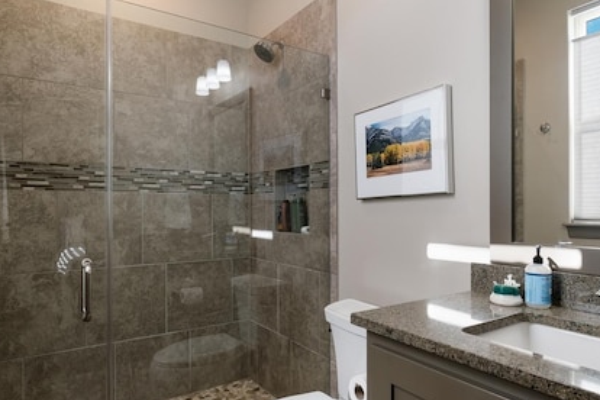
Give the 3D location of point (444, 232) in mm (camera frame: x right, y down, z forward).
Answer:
(549, 126, 1542)

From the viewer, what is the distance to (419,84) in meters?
1.65

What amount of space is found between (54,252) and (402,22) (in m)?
1.95

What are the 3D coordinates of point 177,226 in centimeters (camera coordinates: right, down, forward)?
(-67, 15, 228)

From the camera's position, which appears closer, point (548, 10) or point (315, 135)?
point (548, 10)

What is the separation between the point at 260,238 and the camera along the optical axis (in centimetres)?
240

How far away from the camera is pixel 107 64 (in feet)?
6.98

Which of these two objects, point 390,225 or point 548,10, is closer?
point 548,10

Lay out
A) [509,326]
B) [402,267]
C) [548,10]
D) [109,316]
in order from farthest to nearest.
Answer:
[109,316] > [402,267] > [548,10] > [509,326]

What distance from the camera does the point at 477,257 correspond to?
1411 mm

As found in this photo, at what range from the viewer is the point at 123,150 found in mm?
2156

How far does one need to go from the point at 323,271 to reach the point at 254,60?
4.22 feet

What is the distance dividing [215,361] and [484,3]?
2.17 meters

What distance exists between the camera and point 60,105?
2092 mm

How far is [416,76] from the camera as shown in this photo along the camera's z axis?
1.66 m

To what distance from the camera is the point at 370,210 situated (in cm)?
192

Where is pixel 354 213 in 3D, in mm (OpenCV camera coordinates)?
(270, 71, 2013)

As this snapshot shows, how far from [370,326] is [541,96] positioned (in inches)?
35.7

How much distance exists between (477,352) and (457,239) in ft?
2.44

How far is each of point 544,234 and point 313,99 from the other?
1366 mm

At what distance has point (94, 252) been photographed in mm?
2040

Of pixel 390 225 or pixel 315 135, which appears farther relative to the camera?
pixel 315 135

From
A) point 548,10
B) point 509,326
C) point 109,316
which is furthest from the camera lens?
point 109,316
